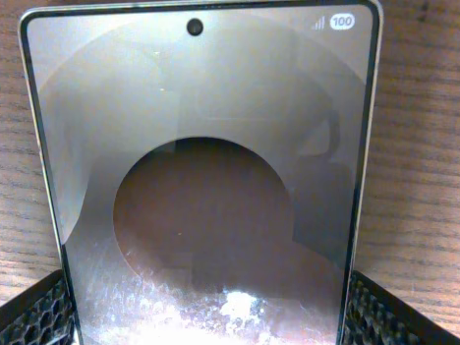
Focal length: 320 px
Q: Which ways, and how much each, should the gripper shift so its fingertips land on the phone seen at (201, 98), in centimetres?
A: Left 0 cm, up 6 cm, forward 0 cm.
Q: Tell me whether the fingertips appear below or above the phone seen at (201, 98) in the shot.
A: Below.
